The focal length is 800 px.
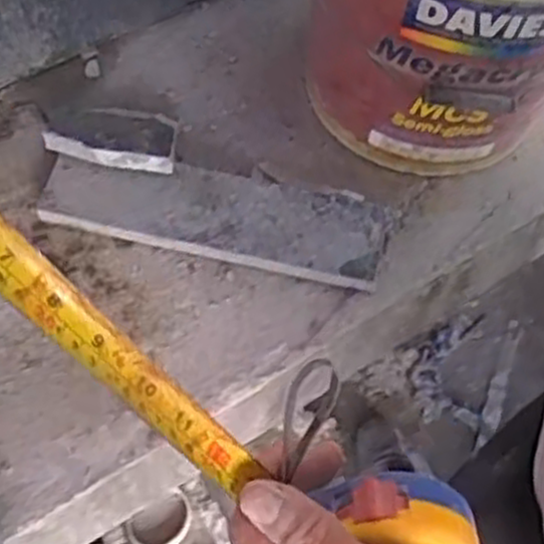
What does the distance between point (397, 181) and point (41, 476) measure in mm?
445

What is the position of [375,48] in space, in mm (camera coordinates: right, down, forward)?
(88, -191, 681)

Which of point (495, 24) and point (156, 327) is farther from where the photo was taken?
point (156, 327)

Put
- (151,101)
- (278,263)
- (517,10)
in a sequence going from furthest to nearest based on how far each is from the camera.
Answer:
(151,101) → (278,263) → (517,10)

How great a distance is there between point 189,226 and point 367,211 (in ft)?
0.570

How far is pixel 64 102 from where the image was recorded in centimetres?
83.9

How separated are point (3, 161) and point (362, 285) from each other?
387 mm

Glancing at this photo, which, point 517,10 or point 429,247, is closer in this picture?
point 517,10

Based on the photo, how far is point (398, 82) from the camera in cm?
70.2

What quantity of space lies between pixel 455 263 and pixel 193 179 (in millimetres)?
268

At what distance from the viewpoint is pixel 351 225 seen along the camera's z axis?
77.3 cm

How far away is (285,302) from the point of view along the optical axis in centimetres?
76.2

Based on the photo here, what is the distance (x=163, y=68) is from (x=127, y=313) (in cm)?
30.4

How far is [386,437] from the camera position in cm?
152.8

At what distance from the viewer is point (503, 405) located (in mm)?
1569

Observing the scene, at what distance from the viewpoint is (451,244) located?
0.797 metres

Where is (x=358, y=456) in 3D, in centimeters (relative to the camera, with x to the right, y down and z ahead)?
(15.6, 33.3, 150.2)

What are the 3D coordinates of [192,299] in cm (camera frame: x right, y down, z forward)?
(-7.5, 2.5, 75.2)

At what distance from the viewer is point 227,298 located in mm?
755

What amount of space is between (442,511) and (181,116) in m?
0.580

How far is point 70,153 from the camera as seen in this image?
779 millimetres

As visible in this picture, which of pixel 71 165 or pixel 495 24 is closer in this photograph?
pixel 495 24

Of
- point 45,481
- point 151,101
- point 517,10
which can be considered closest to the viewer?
point 517,10
